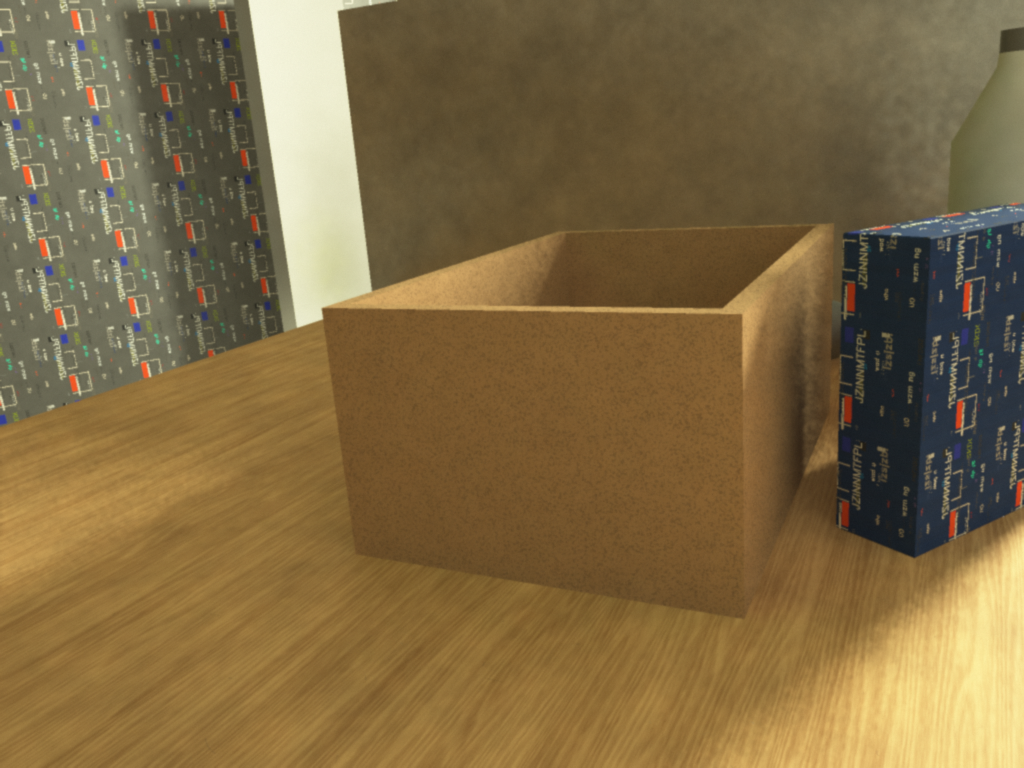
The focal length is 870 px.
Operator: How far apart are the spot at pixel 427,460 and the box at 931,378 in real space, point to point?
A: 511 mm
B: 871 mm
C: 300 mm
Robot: C
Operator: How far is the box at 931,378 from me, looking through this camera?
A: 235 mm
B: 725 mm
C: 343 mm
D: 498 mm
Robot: D
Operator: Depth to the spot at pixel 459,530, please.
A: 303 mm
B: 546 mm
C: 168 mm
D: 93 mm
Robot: B
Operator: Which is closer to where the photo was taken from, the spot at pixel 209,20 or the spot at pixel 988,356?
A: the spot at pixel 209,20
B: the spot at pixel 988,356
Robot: B
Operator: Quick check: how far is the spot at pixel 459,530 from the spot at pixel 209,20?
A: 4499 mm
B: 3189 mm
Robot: B
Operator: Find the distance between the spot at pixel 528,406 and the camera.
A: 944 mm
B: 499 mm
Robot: B
